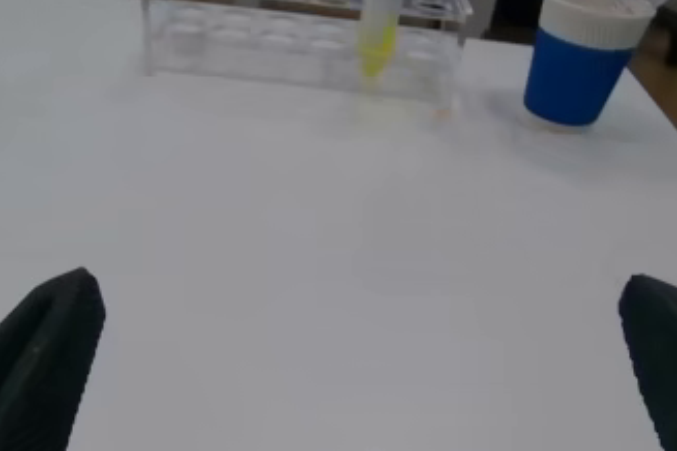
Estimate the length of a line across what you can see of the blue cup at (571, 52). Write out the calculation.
Physical size ≈ 6.3 cm
Opposite edges: (536, 46), (625, 63)
Size in the image = sqrt((625 - 536)^2 + (63 - 46)^2) = 91 px
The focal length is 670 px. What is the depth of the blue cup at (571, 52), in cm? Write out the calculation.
Depth = focal length * physical size / size in the image = 670 * 6.3 / 91 = 46.4 cm
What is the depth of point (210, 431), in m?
0.277
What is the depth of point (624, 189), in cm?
45.8
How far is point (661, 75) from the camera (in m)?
2.660
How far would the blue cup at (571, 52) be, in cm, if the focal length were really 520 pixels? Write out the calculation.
Depth = focal length * physical size / size in the image = 520 * 6.3 / 91 = 36.0 cm
